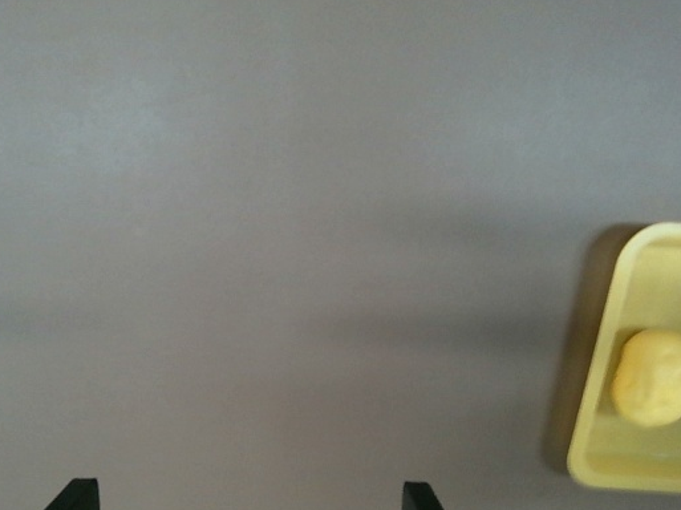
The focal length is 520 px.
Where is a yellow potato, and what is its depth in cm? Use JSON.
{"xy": [656, 384], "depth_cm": 45.6}
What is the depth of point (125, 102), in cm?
44.3
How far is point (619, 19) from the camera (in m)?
0.413
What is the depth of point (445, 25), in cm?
41.9
